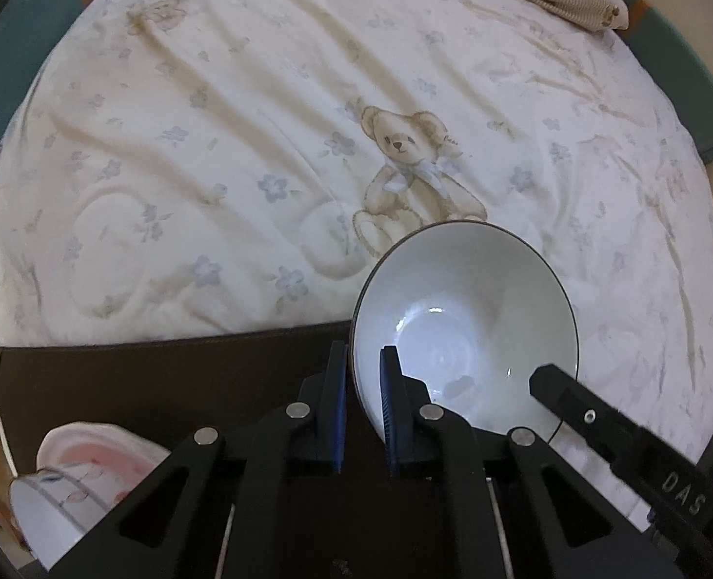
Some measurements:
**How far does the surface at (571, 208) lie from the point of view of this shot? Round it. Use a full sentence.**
From the viewpoint of this photo, the surface at (571, 208) is 8 inches away.

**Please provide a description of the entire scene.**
A white bowl with a dark rim rests partly on a pale quilted fabric printed with flowers and a teddy bear, and partly over a dark, flat surface. Pink and white dishware is partly visible in the lower left corner. Black gripper fingers extend into the view from the bottom and the right.

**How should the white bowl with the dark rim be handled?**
It should be grasped gently by its rim and kept level, as it may be breakable.

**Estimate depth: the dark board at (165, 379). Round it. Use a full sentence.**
Looking through the camera, the dark board at (165, 379) is about 7 inches away.

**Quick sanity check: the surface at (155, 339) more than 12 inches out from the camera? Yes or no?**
no

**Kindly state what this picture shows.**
The picture shows a robotic gripper positioned over a white, dark-rimmed bowl that lies across a teddy-bear-patterned fabric and a dark surface.

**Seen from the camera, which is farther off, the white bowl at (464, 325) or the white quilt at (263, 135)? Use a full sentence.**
Of the white bowl at (464, 325) and the white quilt at (263, 135), the camera is farther from the white quilt.

